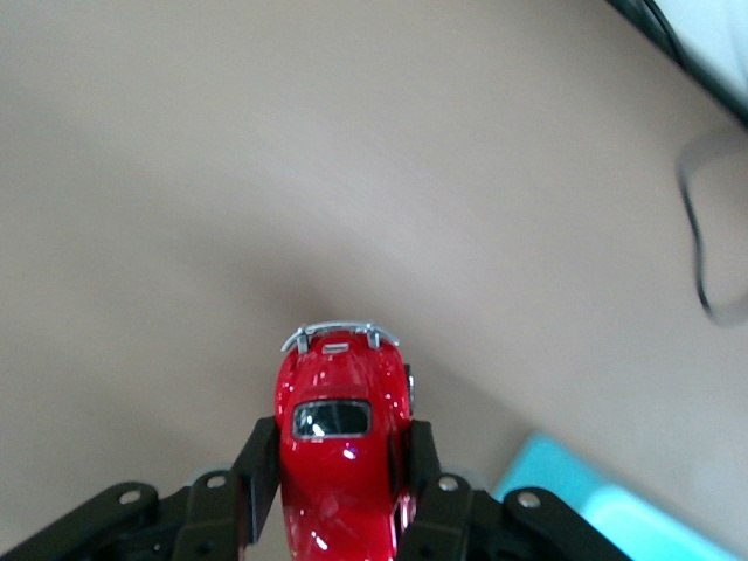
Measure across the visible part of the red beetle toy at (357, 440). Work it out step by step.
Real size ≈ 3.8 cm
Opposite edges: (281, 442), (407, 440)
Size in pixels = √((407 - 281)² + (442 - 440)²) = 126 px
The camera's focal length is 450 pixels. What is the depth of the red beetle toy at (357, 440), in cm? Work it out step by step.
Depth = focal length · real size / size in pixels = 450 · 3.8 / 126 = 13.6 cm
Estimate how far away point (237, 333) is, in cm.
32.7
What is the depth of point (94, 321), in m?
0.32
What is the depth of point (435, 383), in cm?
34.3
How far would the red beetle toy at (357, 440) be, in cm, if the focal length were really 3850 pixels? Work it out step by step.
Depth = focal length · real size / size in pixels = 3850 · 3.8 / 126 = 116.1 cm
